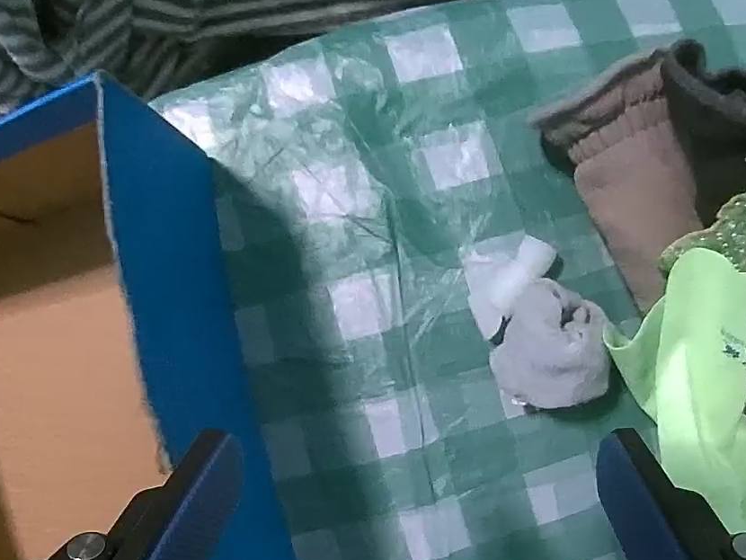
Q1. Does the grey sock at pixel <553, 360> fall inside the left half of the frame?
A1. no

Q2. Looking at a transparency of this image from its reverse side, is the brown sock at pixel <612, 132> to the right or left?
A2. left

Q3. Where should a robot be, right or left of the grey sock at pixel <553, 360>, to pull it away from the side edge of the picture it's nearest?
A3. left

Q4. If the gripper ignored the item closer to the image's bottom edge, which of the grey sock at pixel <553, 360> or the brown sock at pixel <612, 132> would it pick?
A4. the brown sock

